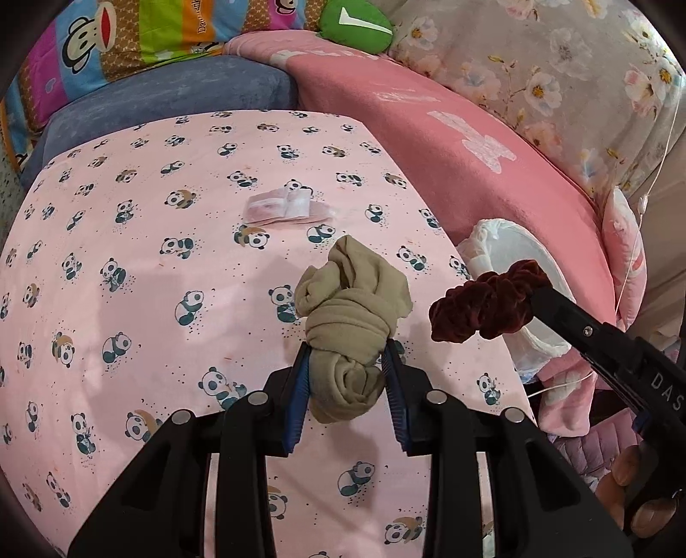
<question>Where in the image do you see the pink panda cloth, and how far from the camera (in cm)?</question>
<answer>(129,241), 19 centimeters</answer>
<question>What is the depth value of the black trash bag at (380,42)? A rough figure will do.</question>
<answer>I can't spot any black trash bag.</answer>
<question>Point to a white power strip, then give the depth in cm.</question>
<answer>There isn't a white power strip in this view.</answer>
